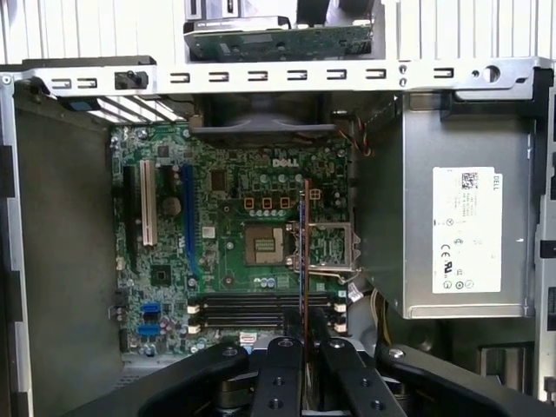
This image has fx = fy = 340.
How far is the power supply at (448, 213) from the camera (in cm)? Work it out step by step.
True size ≈ 12.5 cm
Opposite edges: (439, 317), (458, 114)
Size in pixels = √((458 - 439)² + (317 - 114)²) = 204 px
Depth = focal length × true size / size in pixels = 340 × 12.5 / 204 = 20.8 cm
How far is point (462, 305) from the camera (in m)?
0.21
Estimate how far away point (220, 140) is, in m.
0.26
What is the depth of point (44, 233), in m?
0.26
